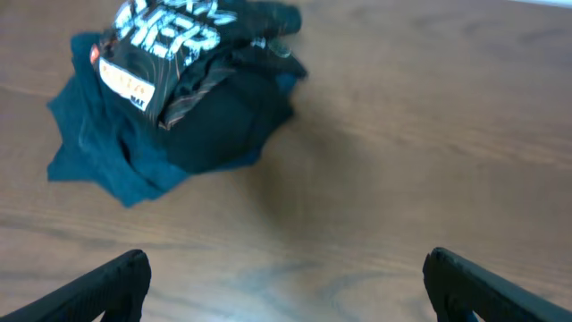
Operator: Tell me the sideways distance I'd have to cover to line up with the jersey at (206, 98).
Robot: For the jersey at (206, 98): 3.4 inches to the left.
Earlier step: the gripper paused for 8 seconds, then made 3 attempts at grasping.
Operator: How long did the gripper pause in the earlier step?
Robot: 8 seconds
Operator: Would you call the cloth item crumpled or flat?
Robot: Crumpled
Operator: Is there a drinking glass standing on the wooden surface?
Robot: No, there is no drinking glass in view.
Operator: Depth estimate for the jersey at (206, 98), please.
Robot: Approximately 12.0 inches.
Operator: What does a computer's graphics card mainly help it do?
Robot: Draw images on the screen
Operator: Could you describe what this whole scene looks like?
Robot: A bunched-up piece of dark and teal fabric with pale printing lies on a brown wood-grain surface, toward the upper left. Two dark gripper fingers reach in from the lower corners, and the rest of the surface is mostly bare.
